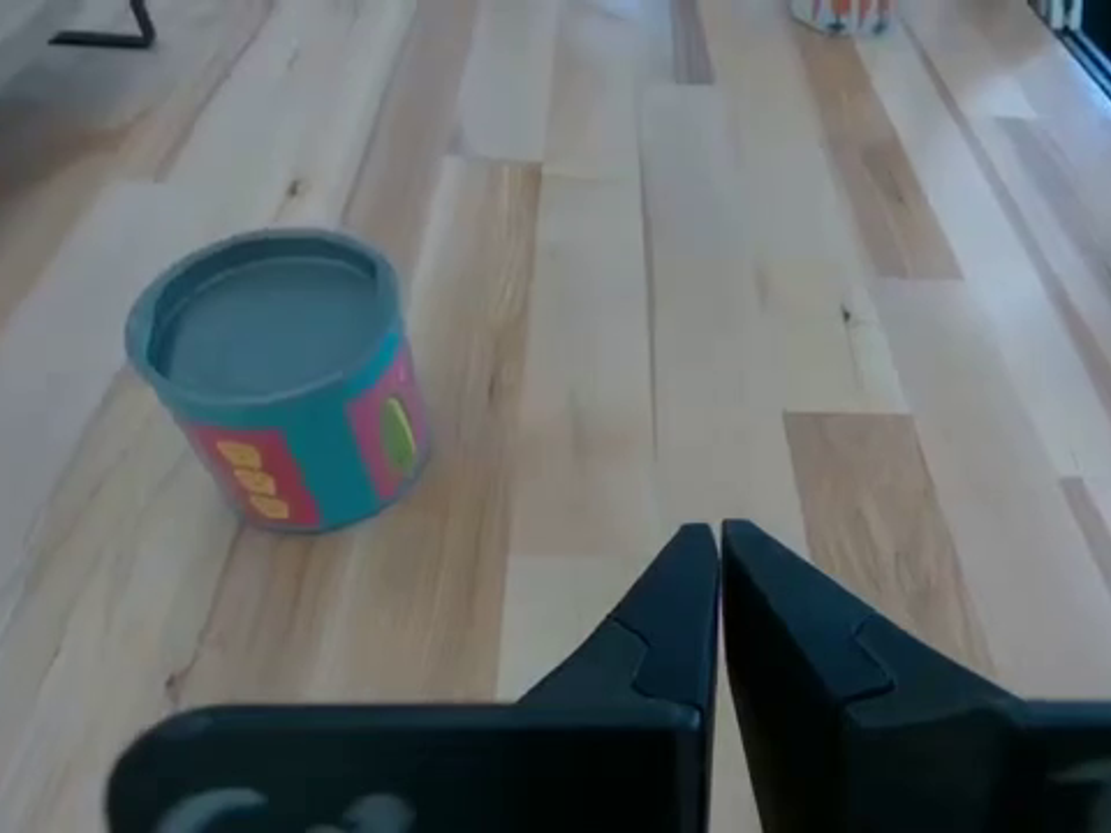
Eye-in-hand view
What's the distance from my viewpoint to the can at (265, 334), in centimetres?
17.7
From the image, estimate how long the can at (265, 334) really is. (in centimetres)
7.9
